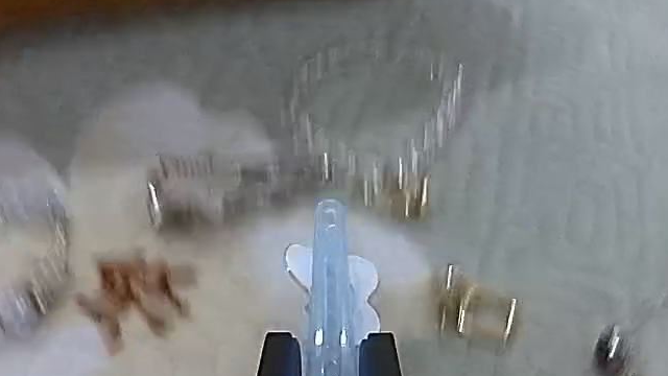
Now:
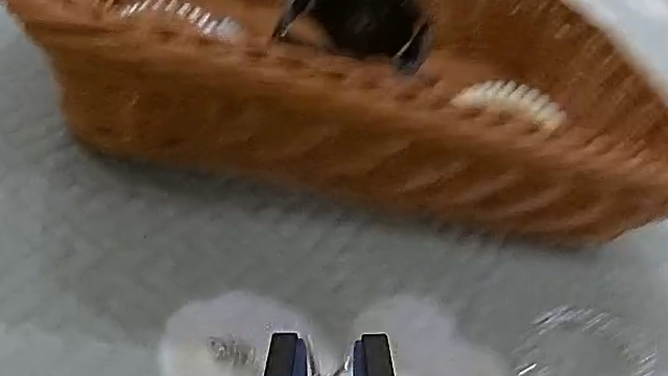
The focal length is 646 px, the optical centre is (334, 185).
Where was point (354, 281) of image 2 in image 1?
[83, 91]
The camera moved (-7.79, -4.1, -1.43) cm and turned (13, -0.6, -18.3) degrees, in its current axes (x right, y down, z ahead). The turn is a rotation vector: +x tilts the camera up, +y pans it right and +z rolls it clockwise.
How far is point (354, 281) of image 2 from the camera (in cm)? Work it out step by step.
Same point in image 1: (83, 91)
Lens distortion: too large to triangulate
Depth ~ 21.2 cm
